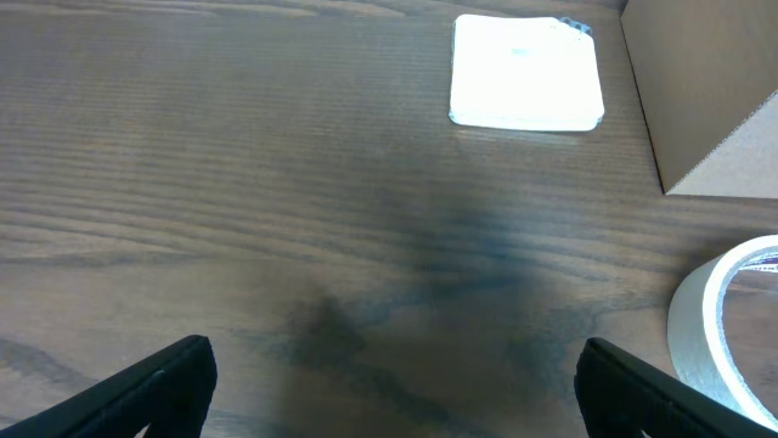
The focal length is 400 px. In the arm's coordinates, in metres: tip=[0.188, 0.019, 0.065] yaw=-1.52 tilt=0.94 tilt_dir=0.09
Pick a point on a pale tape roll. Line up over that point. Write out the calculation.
Pale tape roll: at (703, 363)
Where the gripper would land: (399, 387)
Gap right in the image ≈ 0.110 m
Gap up in the image ≈ 0.006 m
Image right, in the arm's axes = (cos(yaw), sin(yaw)) = (cos(-1.52), sin(-1.52)) = (0.051, -0.999)
Image up, in the arm's axes = (-sin(yaw), cos(yaw)) = (0.999, 0.051)
Move = gap right * image right + gap up * image up = 0.110 * (0.051, -0.999) + 0.006 * (0.999, 0.051) = (0.012, -0.110) m
New position = tip + move = (0.188, 0.019) + (0.012, -0.110) = (0.200, -0.091) m
Length of the move = sqrt(0.012^2 + (-0.110)^2) = 0.111 m
Lined up already (within 0.02 m)? 0.111 >= 0.02, so no
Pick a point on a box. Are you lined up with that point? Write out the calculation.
Box: at (700, 41)
Where the gripper would land: (399, 387)
Gap right in the image ≈ 0.139 m
Gap up in the image ≈ 0.142 m
Image right, in the arm's axes = (cos(yaw), sin(yaw)) = (cos(-1.52), sin(-1.52)) = (0.051, -0.999)
Image up, in the arm's axes = (-sin(yaw), cos(yaw)) = (0.999, 0.051)
Move = gap right * image right + gap up * image up = 0.139 * (0.051, -0.999) + 0.142 * (0.999, 0.051) = (0.149, -0.132) m
New position = tip + move = (0.188, 0.019) + (0.149, -0.132) = (0.337, -0.113) m
Length of the move = sqrt(0.149^2 + (-0.132)^2) = 0.199 m
Lined up (within 0.02 m)? 0.199 >= 0.02, so no
